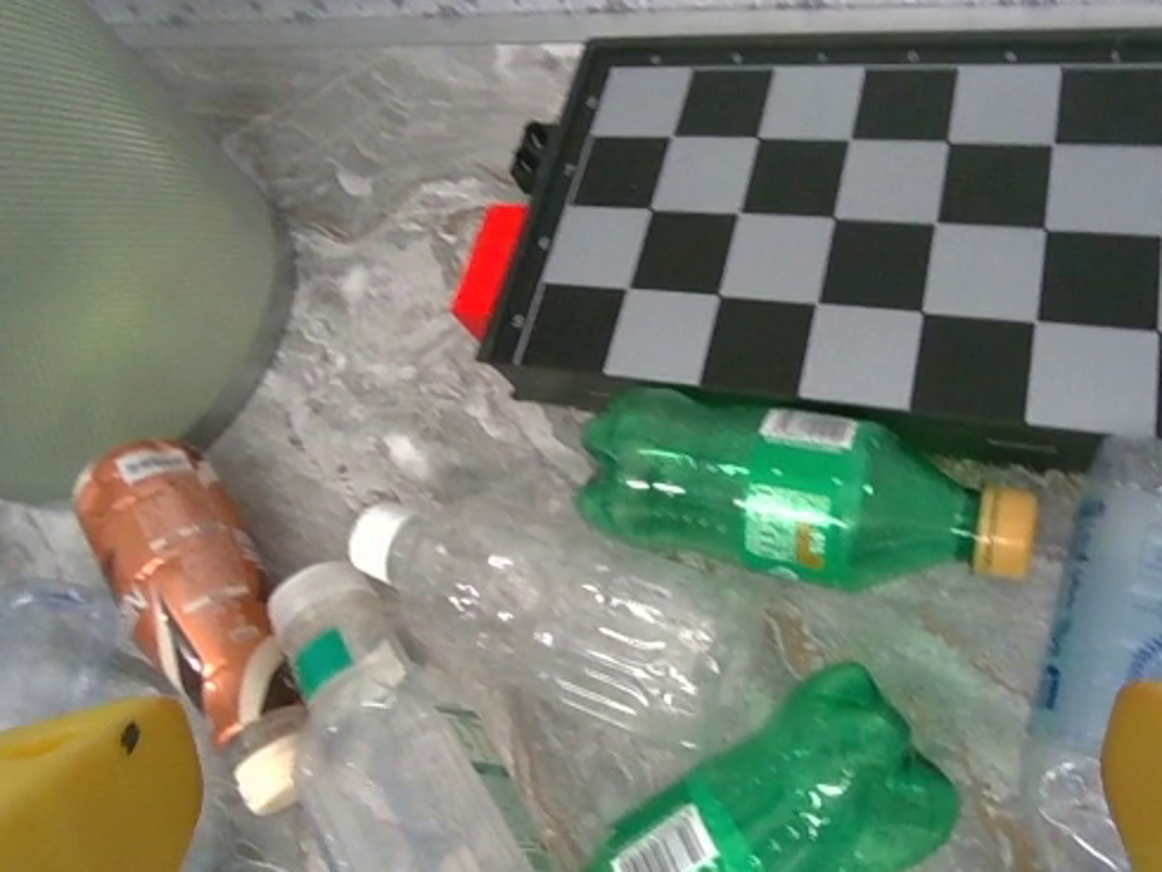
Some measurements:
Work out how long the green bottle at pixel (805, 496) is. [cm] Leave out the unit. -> 15.2
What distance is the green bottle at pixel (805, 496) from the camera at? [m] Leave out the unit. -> 0.309
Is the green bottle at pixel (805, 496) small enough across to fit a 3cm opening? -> no
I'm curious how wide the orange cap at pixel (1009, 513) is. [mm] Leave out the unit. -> 18
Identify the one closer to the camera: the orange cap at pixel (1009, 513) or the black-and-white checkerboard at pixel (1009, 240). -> orange cap
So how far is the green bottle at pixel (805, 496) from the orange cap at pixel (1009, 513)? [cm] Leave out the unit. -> 6.6
